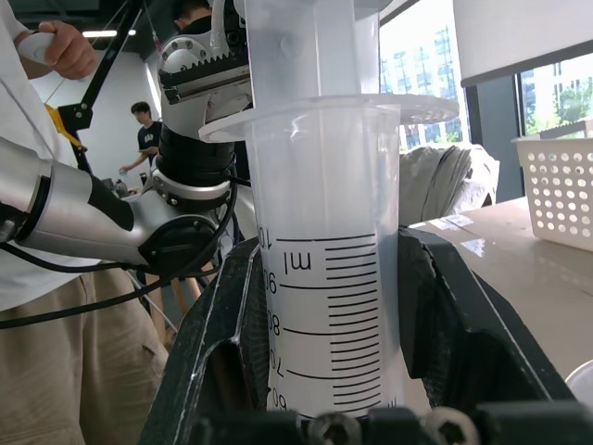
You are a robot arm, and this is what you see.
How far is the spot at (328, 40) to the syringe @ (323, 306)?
approx 59 mm

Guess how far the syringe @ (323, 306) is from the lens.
The syringe @ (323, 306) sits about 81 mm away.

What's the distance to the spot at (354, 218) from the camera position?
Maybe 78 mm.

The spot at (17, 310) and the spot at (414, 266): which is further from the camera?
the spot at (17, 310)

